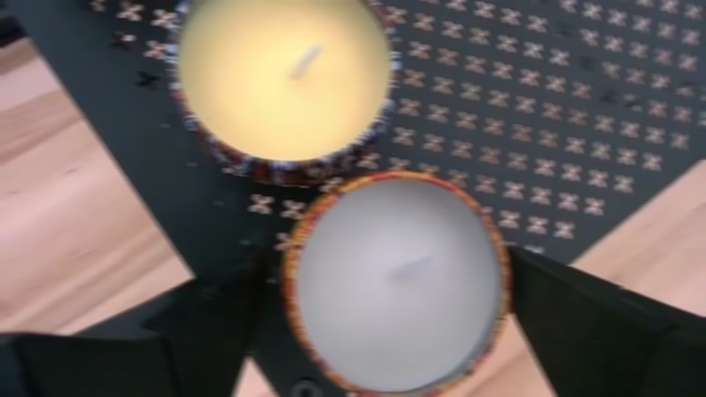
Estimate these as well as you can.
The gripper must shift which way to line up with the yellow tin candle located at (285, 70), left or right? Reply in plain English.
left
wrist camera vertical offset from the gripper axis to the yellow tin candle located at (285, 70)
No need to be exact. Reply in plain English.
Approximately 6 centimetres up.
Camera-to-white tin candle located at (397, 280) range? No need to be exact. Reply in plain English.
Around 10 centimetres.
